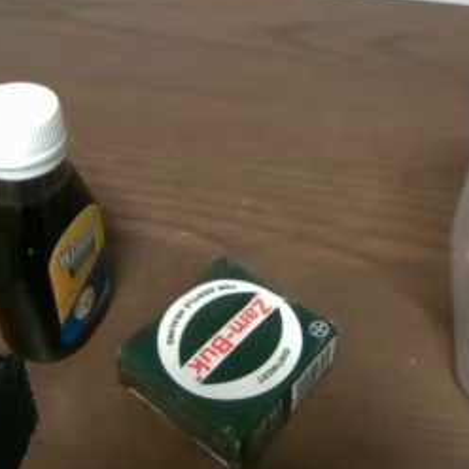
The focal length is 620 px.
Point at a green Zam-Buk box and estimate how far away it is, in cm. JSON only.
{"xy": [224, 364], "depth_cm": 23.0}
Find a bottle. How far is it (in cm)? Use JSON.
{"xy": [44, 252], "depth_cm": 21.9}
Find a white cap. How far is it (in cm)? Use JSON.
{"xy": [10, 114], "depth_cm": 20.1}
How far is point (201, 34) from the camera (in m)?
0.495
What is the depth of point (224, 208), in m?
0.336
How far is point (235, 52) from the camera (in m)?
0.477
